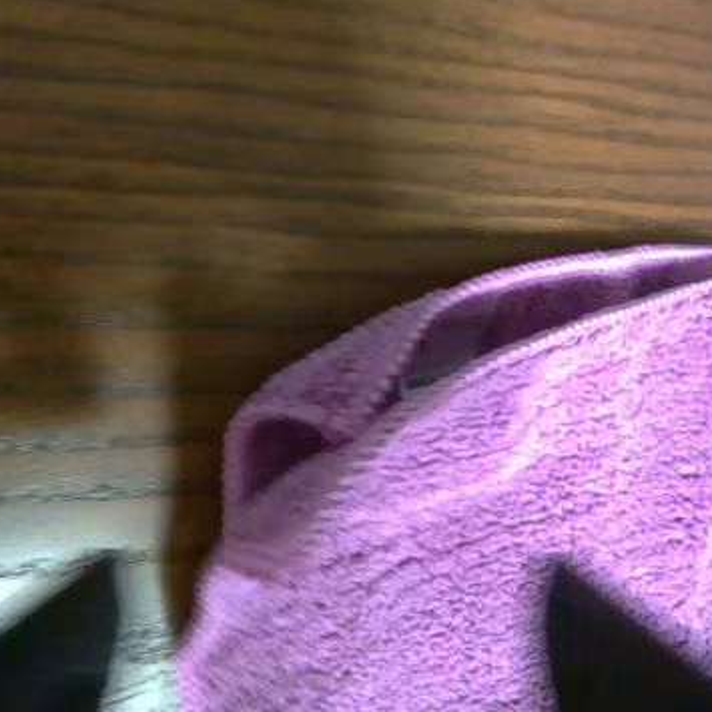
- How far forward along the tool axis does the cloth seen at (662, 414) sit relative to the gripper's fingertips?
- 0.074 metres
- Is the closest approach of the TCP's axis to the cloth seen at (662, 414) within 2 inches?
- no
